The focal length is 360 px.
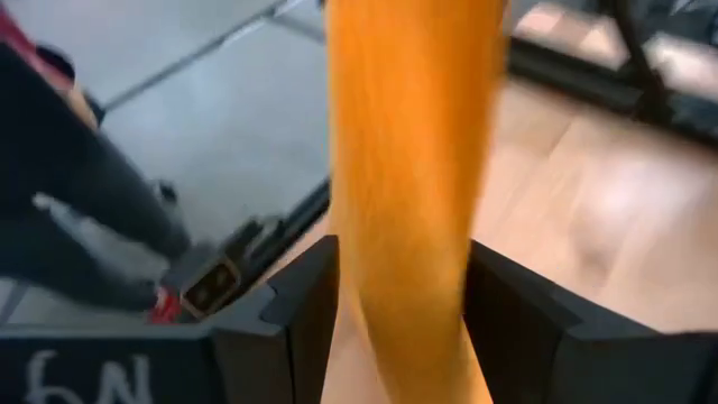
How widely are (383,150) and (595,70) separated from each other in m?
0.464

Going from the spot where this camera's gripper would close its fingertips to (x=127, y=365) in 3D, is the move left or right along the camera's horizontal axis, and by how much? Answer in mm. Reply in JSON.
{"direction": "left", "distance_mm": 33}

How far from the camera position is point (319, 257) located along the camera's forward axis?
89 millimetres

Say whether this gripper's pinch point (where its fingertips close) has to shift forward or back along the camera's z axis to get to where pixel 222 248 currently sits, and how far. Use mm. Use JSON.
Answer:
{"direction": "forward", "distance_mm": 180}

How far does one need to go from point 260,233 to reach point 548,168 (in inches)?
11.74

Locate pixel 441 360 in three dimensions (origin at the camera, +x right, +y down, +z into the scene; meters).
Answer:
(0.023, 0.043, 0.100)

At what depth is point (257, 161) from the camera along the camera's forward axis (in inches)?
57.30

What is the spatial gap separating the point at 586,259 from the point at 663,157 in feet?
0.552

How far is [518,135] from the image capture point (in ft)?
1.348

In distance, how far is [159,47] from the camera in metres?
1.999

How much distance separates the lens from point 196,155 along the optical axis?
4.908 ft

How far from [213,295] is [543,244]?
28.7 cm

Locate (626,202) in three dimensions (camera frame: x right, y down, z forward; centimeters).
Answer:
(26.0, -0.1, 35.1)

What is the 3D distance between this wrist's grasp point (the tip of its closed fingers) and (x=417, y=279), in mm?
20

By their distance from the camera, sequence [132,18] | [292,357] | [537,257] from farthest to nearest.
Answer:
[132,18] > [537,257] > [292,357]

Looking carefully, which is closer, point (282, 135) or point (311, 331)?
point (311, 331)

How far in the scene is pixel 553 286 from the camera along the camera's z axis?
0.262 feet

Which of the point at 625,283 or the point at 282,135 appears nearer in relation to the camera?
the point at 625,283

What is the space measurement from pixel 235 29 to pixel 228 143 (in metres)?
0.949

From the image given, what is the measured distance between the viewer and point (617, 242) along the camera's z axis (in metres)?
0.327

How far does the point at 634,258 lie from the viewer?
0.317 metres

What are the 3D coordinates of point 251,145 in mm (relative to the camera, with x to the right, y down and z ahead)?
(-443, -241, 1514)

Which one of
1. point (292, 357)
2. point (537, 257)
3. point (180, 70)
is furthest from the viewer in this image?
point (180, 70)

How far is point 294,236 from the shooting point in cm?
34.5

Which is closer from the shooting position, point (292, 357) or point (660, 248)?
point (292, 357)

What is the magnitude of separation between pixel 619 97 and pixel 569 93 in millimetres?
51

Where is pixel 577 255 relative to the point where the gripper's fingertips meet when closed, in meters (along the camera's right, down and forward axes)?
(0.184, 0.028, 0.213)
